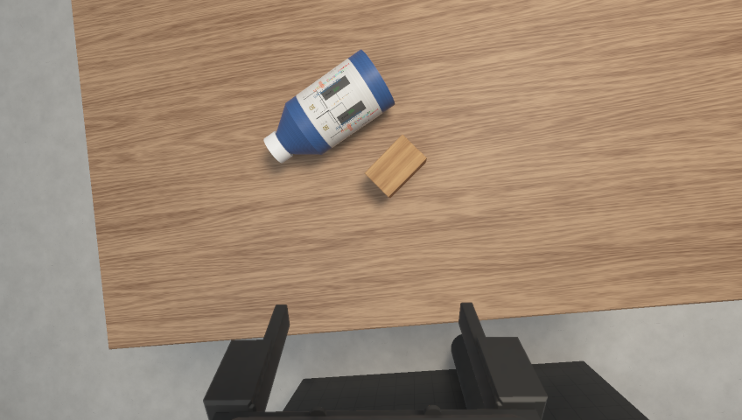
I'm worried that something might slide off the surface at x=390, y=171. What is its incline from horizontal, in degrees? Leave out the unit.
0
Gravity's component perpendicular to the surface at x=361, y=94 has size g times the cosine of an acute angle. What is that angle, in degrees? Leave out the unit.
27
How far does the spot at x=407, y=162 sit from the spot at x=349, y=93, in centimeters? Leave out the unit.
8.3
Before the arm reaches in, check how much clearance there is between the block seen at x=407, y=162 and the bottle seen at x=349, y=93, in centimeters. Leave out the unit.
3.0
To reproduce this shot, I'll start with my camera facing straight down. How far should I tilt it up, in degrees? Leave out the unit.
7
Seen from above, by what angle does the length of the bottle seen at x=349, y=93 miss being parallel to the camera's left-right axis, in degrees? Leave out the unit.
33
